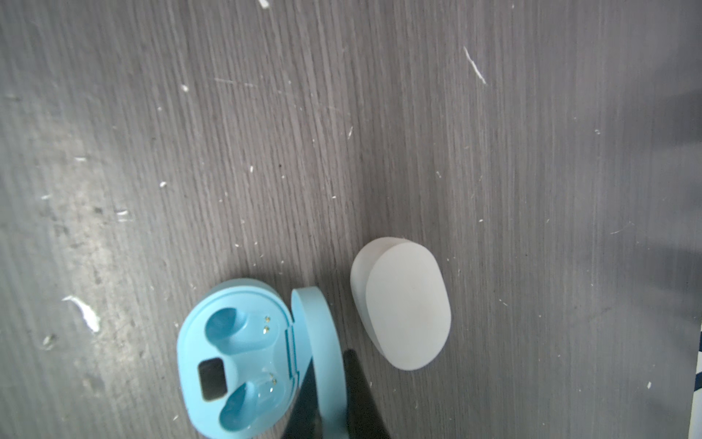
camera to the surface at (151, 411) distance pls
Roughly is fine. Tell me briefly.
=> About 4 inches.
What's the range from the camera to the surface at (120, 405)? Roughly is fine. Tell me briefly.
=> Roughly 4 inches from the viewpoint.
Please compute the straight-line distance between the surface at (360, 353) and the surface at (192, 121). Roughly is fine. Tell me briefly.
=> 5 inches or so.
